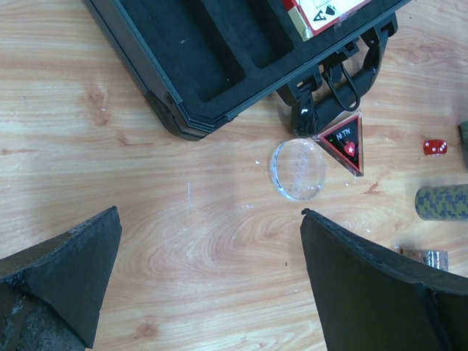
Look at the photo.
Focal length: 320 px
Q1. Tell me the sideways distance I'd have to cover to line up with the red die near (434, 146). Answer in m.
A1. 0.259 m to the right

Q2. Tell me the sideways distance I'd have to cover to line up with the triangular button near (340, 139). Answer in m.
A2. 0.127 m to the right

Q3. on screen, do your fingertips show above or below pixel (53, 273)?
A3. Above

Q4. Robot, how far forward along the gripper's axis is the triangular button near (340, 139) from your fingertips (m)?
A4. About 0.147 m

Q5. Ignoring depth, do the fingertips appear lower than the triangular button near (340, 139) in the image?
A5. Yes

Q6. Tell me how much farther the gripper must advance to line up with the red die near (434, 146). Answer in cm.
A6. About 18.0 cm

